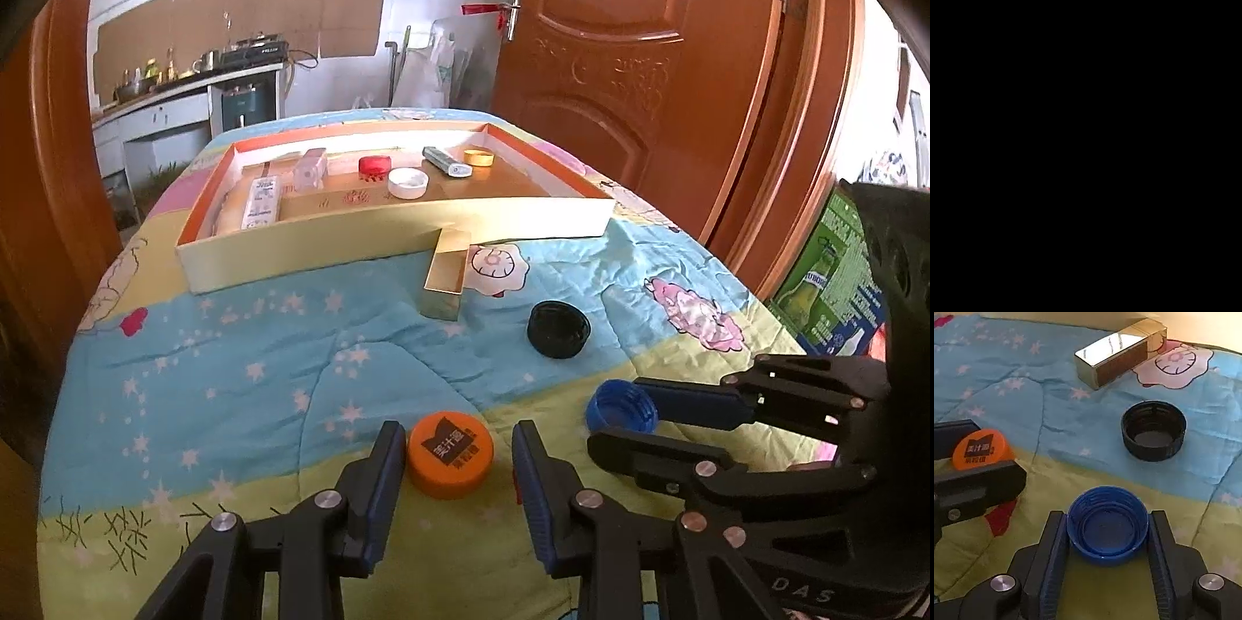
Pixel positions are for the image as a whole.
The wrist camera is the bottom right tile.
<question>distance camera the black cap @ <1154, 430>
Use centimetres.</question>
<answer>15.6 centimetres, roughly.</answer>
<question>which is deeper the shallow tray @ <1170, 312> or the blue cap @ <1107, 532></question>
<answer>It's the shallow tray.</answer>
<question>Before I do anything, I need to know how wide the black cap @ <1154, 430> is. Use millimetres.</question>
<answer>Approximately 30 millimetres.</answer>
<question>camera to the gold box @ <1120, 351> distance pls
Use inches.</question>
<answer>Estimated at 7.3 inches.</answer>
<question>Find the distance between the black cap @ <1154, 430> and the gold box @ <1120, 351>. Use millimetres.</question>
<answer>Approximately 56 millimetres.</answer>
